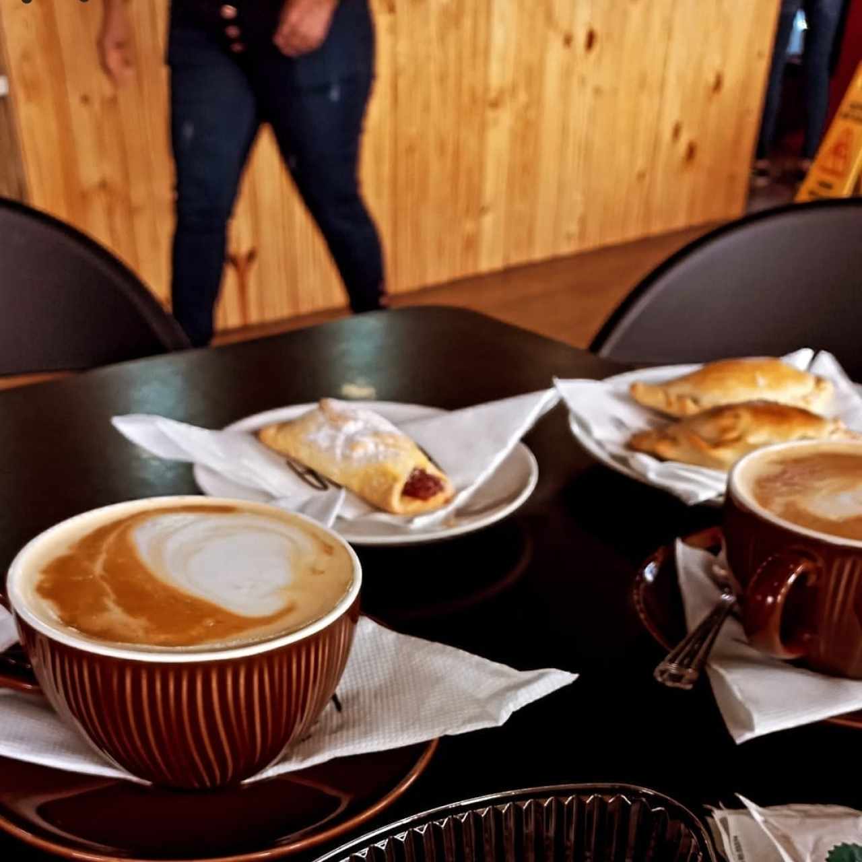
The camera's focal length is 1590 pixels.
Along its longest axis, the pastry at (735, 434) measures 10.9 centimetres.
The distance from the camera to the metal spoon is 59.5 centimetres.
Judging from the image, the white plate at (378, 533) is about 14.8 centimetres long.
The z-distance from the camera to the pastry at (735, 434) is 74.5 centimetres.
